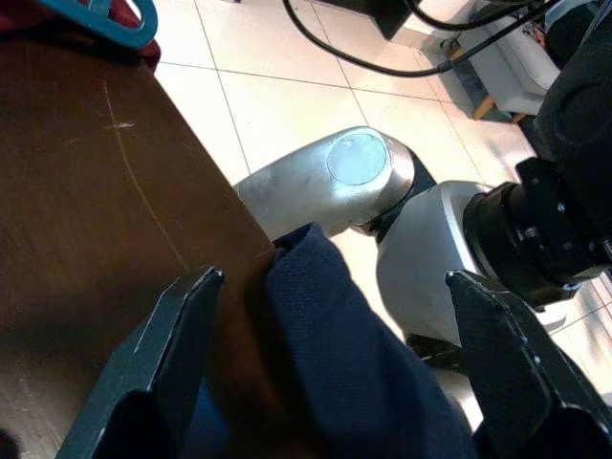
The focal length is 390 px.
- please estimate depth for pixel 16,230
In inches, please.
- 5.1 in
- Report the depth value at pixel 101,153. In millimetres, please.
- 159 mm
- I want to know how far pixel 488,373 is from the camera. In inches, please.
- 3.5 in
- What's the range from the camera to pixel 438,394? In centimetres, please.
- 14.1 cm
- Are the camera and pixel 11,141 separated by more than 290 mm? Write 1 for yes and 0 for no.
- 0
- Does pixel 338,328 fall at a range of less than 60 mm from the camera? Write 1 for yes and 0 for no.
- 0
